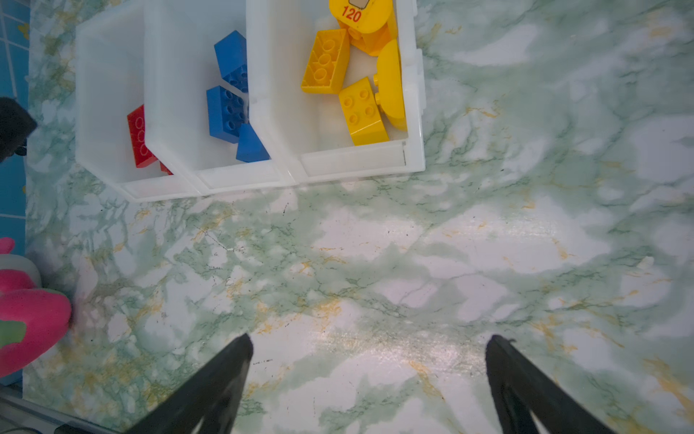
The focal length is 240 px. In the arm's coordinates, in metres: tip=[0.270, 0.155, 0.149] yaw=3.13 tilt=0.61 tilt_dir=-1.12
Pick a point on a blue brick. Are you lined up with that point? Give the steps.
Blue brick: pixel (225, 104)
Where the gripper would land if lowered vertically: (407, 280)
Offset right in the picture ≈ -0.189 m
Offset up in the picture ≈ 0.172 m
Picture right, in the arm's axes = (cos(yaw), sin(yaw)) = (cos(3.13), sin(3.13)) = (-1.000, 0.012)
Picture up, in the arm's axes = (-sin(yaw), cos(yaw)) = (-0.012, -1.000)
Move = offset right × picture right + offset up × picture up = -0.189 × (-1.000, 0.012) + 0.172 × (-0.012, -1.000) = (0.187, -0.174) m
New position = tip + move = (0.270, 0.155) + (0.187, -0.174) = (0.457, -0.019) m
Length of the move = √(0.187² + (-0.174)²) = 0.255 m
Lined up (within 0.02 m)? 0.255 ≥ 0.02, so no
